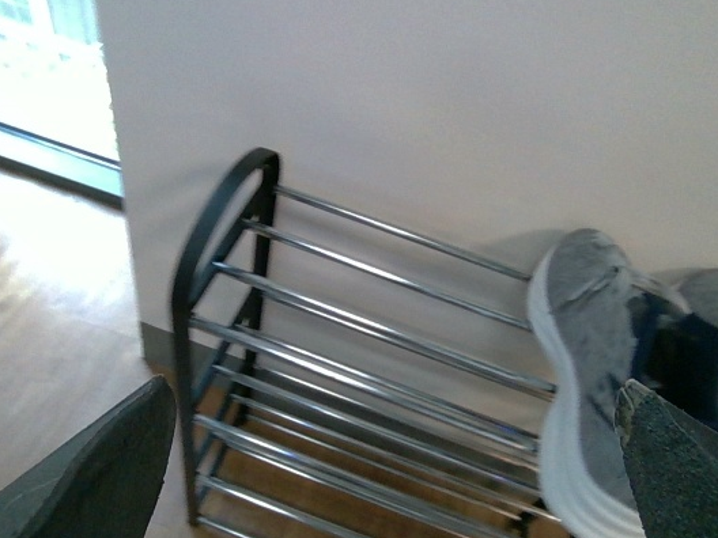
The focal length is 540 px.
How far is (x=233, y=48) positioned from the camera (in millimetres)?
440

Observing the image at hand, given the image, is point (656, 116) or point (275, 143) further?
point (275, 143)

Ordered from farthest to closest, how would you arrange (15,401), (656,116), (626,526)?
(15,401) → (656,116) → (626,526)

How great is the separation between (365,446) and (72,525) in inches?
27.31

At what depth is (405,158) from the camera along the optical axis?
0.459 meters

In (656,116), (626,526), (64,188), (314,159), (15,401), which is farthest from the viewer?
(64,188)

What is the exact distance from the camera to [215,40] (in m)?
0.440

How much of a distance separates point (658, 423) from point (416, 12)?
0.359 m

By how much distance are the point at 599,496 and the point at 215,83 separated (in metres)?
0.418

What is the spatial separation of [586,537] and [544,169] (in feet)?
0.861

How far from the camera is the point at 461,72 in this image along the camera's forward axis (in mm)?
401

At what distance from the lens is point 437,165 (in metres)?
0.454

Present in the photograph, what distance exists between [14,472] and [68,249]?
437 mm

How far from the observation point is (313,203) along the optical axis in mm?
486

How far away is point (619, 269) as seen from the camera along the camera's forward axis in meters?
0.380

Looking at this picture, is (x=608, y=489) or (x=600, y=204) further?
(x=600, y=204)

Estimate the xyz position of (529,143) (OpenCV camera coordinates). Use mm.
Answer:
(131, -96, 422)

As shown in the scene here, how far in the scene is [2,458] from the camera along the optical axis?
720 millimetres

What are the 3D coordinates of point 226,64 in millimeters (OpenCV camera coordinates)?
(-111, -170, 451)

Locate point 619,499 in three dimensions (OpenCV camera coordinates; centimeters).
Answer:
(14.0, 12.4, 29.0)

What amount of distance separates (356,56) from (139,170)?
27.7 centimetres

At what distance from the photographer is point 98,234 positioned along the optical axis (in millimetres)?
1046
